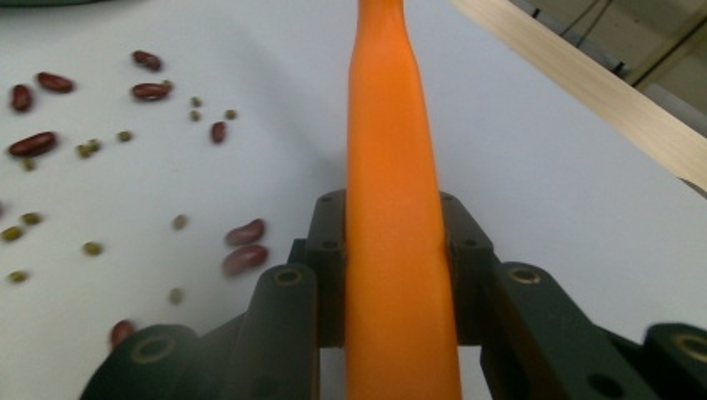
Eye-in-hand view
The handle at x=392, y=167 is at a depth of 8.5cm.
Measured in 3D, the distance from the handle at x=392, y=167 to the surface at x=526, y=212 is 11.9cm.
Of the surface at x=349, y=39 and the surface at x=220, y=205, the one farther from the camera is the surface at x=349, y=39.
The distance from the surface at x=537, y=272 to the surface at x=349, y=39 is 19.1cm.
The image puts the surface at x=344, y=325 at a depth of 7.8cm.
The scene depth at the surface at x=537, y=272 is 7.2cm.
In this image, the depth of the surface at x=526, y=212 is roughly 17.5cm.
